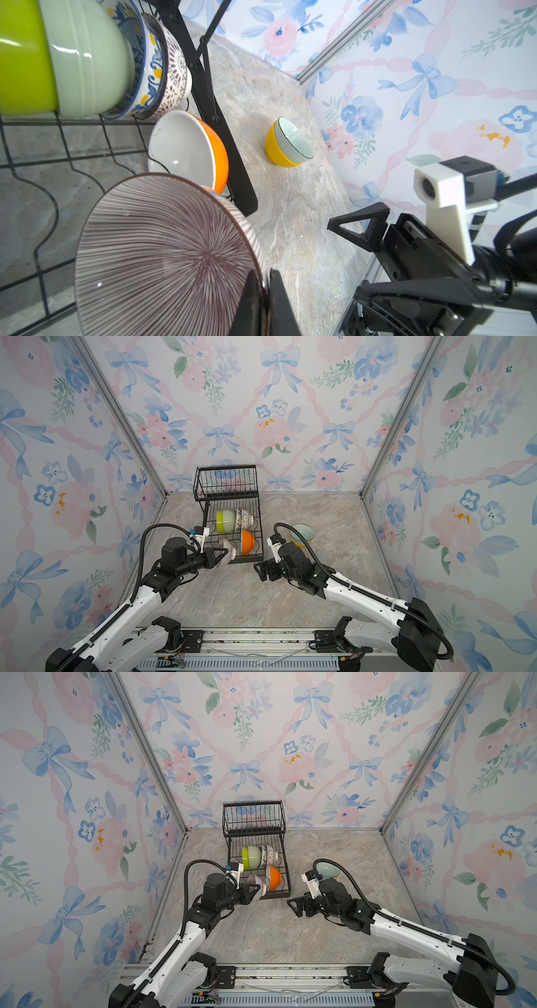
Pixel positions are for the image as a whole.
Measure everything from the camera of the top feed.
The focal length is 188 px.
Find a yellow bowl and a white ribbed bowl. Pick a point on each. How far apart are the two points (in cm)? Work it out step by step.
Yellow bowl: pixel (274, 148), depth: about 39.3 cm
White ribbed bowl: pixel (162, 256), depth: about 12.0 cm
Gap in the image plane: about 12.7 cm
Depth gap = 39.3 - 12.0 = 27.3 cm
Distance = sqrt(gap in the image plane^2 + depth gap^2) = sqrt(12.7^2 + 27.3^2) = 30.1 cm
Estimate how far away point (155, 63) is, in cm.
18.9
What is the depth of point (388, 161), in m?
0.64
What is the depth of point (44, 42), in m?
0.13
